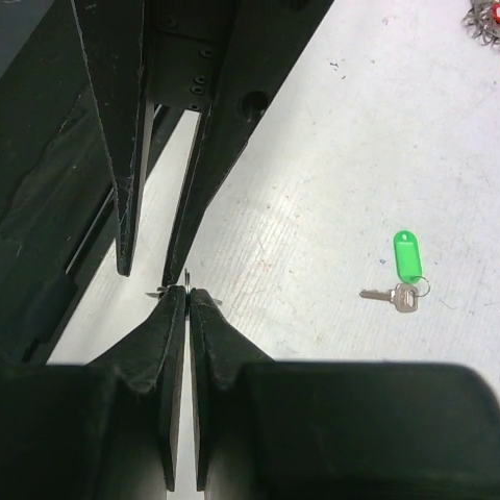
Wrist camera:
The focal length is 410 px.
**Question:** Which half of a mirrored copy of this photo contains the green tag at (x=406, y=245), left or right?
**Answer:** left

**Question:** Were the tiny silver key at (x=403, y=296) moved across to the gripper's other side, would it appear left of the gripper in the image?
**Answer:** yes

